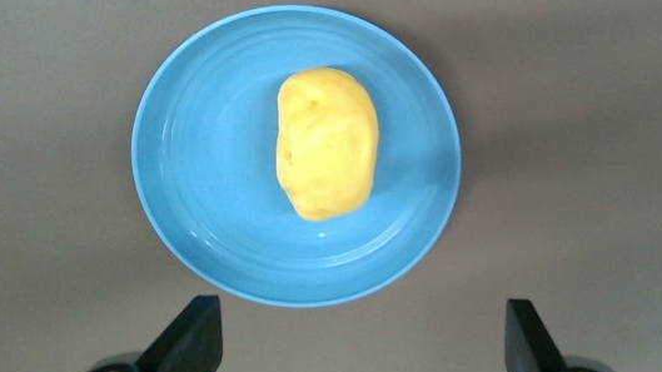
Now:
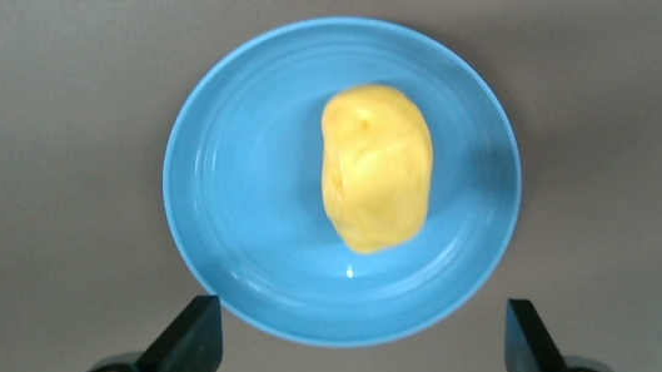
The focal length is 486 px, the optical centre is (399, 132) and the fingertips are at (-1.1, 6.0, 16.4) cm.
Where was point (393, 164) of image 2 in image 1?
[338, 139]
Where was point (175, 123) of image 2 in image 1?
[143, 97]
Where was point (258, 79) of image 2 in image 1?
[221, 59]
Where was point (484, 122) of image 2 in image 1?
[429, 106]
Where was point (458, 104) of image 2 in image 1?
[406, 89]
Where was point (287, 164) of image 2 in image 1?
[247, 138]
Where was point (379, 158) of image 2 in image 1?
[326, 134]
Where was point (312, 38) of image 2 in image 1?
[270, 23]
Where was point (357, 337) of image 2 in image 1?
[307, 299]
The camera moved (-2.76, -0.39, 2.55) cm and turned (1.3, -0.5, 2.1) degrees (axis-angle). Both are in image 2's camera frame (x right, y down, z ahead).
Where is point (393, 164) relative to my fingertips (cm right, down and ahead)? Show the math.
Same point in image 1: (338, 139)
Lens distortion: small
Without the rotation = (338, 139) rotated by (-1.3, 0.5, -2.1) degrees = (343, 152)
Disparity in x = 343 − 393 = -50 px
Pixels from centre = 343 − 399 = -56 px
Depth = (focal length × move right − pixels from centre × move ahead) / disparity = (486 × (-2.76) − (-56) × 2.55) / (-50) = (-1341.36 − (-142.8)) / (-50) = -1198.56 / (-50) = 24.0 cm
Right of the camera = (x − centre x) × depth / focal length = (393 − 399) × 24.0 / 486 = -0.3 cm
Down from the camera = (y − centre y) × depth / focal length = (164 − 132) × 24.0 / 486 = 1.6 cm
From the fingertips = (right, down, depth) − fingertips = (-0.3, 1.6, 24.0) − (-1.1, 6.0, 16.4) = (0.8, -4.4, 7.6) cm
If I closed now, would that point be between the fingertips? no
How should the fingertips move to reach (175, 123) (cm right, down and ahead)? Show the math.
Same point in image 1: (143, 97)
Lens distortion: small
Without the rotation = (143, 97) rotated by (-1.3, 0.5, -2.1) degrees = (148, 117)
Disparity in x = 148 − 175 = -27 px
Pixels from centre = 148 − 399 = -251 px
Depth = (focal length × move right − pixels from centre × move ahead) / disparity = (486 × (-2.76) − (-251) × 2.55) / (-27) = (-1341.36 − (-640.05)) / (-27) = -701.31 / (-27) = 26.0 cm
Right of the camera = (x − centre x) × depth / focal length = (175 − 399) × 26.0 / 486 = -12.0 cm
Down from the camera = (y − centre y) × depth / focal length = (123 − 132) × 26.0 / 486 = -0.5 cm
From the fingertips = (right, down, depth) − fingertips = (-12.0, -0.5, 26.0) − (-1.1, 6.0, 16.4) = (-10.9, -6.5, 9.6) cm
If I closed now, would that point be between the fingertips? no
